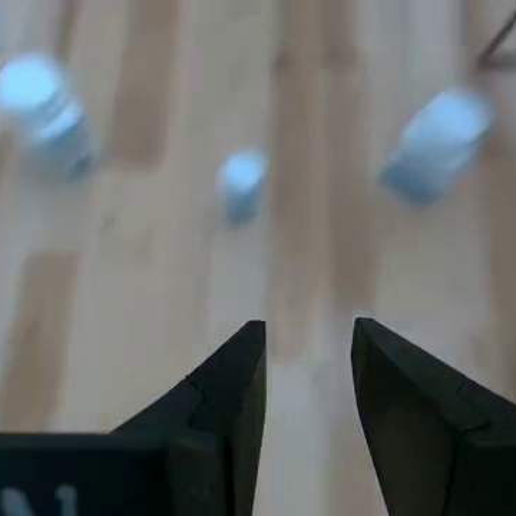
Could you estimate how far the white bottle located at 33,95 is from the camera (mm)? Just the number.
290
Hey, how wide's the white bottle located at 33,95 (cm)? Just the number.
4.3
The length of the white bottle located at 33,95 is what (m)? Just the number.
0.088
